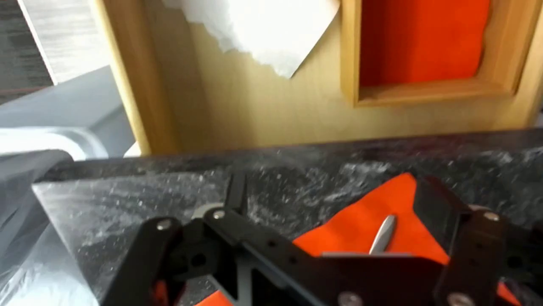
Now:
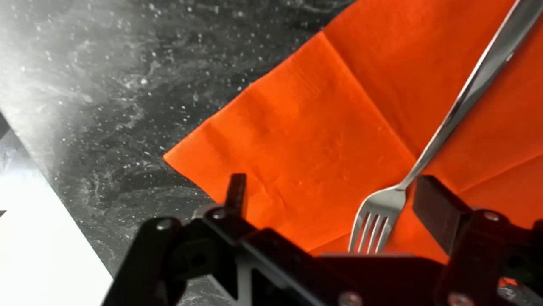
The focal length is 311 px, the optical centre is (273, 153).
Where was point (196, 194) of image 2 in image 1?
out of view
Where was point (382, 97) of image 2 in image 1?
hidden
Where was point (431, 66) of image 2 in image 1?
hidden
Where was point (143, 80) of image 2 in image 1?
hidden
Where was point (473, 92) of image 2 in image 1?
hidden
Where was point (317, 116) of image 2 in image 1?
hidden
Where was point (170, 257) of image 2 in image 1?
on the gripper
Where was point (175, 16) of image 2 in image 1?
hidden
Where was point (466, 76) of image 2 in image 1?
hidden
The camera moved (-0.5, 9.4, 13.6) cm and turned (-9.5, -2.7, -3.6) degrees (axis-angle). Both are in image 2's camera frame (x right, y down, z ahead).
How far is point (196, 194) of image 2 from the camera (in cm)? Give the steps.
Match in image 1: out of view, so can't triangulate
Depth by eye ≈ 21.5 cm
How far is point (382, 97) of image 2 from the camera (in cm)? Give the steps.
Match in image 1: hidden, so can't triangulate
Depth by eye ≈ 15.8 cm
